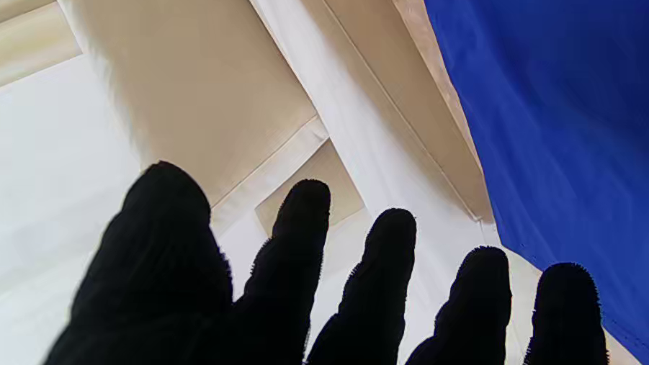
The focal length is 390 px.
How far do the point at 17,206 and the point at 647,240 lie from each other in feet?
2.194

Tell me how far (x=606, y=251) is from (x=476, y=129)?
0.517ft

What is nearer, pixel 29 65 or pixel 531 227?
pixel 531 227

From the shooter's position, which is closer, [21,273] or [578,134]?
[578,134]

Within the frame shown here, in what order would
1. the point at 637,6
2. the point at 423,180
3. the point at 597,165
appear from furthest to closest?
1. the point at 423,180
2. the point at 597,165
3. the point at 637,6

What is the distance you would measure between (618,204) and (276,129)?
1.107 feet

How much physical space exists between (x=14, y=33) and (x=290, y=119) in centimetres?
40.5

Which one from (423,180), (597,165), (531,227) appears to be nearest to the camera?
(597,165)

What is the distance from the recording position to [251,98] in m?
0.469

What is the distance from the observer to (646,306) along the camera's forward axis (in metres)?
0.250

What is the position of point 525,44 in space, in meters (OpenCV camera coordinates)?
(0.130, -0.089, 0.252)

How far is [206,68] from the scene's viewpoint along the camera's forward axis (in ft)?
1.525

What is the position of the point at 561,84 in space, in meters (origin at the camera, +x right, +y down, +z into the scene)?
(0.144, -0.060, 0.239)

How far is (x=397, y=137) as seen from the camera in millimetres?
438

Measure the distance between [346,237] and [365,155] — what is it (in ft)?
0.334

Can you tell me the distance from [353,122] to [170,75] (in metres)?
0.226

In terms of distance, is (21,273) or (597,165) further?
(21,273)

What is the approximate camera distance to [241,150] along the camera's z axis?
46.4 centimetres

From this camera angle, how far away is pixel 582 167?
0.833ft

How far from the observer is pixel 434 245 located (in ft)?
1.487

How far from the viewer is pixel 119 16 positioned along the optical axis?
0.462m

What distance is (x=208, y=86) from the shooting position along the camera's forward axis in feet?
1.522

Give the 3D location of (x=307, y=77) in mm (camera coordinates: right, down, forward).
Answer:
(-20, -125, 462)
